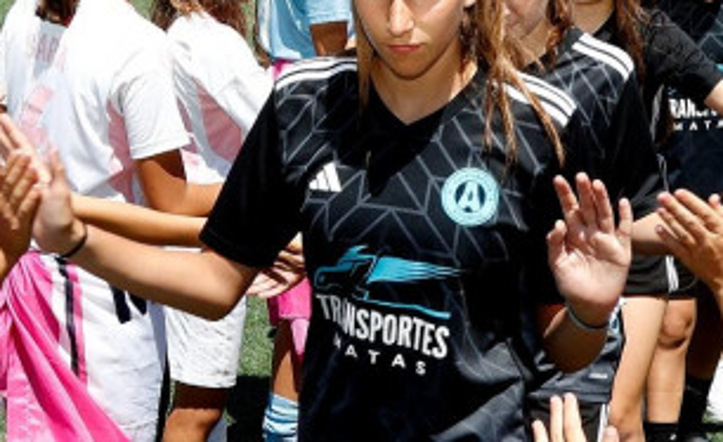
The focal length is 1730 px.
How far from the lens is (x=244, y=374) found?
7296 millimetres

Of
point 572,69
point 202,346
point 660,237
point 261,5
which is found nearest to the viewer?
point 660,237

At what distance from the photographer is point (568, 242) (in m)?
3.22

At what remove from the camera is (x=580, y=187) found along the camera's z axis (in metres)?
3.09

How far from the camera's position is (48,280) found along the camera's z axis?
14.6 ft

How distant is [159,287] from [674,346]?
280 centimetres

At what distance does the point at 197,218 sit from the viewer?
424 cm

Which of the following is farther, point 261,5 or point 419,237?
point 261,5

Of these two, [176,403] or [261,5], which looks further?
[261,5]

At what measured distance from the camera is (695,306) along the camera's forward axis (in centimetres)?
609

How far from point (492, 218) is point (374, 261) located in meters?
0.24

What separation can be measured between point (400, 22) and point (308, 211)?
0.43 m

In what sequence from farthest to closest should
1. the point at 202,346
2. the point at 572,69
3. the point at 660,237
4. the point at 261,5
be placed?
1. the point at 261,5
2. the point at 202,346
3. the point at 572,69
4. the point at 660,237

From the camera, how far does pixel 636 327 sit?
5.03m

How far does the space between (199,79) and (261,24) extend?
1.19 meters

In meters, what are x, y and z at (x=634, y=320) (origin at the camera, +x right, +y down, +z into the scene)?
(0.79, 0.29, 5.03)

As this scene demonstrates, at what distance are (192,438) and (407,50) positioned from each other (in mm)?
2491

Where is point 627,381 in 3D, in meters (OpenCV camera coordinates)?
(0.77, 0.46, 5.00)

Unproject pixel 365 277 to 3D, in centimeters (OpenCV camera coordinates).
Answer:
(1, 11, 332)

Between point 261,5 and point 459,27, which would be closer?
point 459,27

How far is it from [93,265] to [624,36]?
215cm

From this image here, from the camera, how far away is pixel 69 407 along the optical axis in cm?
439

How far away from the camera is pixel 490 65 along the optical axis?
11.1ft
